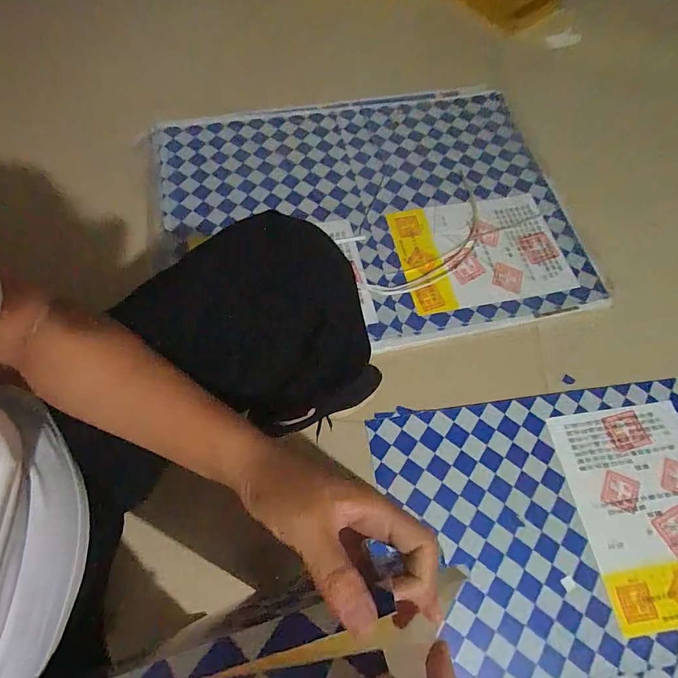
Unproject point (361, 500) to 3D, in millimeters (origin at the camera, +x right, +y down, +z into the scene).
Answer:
(13, 98, 243)

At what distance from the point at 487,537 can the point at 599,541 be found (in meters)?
0.20

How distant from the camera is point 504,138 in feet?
3.59

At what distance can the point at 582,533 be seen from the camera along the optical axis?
0.73 meters

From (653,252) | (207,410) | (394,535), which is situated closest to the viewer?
(394,535)

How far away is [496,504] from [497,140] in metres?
0.90

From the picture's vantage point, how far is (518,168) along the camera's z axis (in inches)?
41.18

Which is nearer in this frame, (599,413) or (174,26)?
(599,413)

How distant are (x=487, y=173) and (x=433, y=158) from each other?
5.34 inches

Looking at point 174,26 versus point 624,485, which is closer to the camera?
point 624,485

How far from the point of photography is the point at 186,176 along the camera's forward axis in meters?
0.94

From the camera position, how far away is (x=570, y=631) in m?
0.67

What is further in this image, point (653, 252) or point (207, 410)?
point (653, 252)

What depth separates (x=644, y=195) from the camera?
3.470 ft

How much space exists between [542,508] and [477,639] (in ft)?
0.81

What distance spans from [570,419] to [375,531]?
710mm

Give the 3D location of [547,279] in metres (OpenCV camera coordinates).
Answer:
(0.451, -0.130, 0.917)

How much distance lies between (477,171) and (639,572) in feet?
2.92

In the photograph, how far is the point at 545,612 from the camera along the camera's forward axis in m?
0.68

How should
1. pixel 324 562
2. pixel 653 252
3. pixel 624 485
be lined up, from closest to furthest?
pixel 324 562, pixel 624 485, pixel 653 252

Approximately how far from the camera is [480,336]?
84.9cm

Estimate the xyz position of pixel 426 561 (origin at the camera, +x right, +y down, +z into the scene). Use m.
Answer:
(0.050, 0.129, 0.235)

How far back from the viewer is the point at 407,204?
38.21 inches
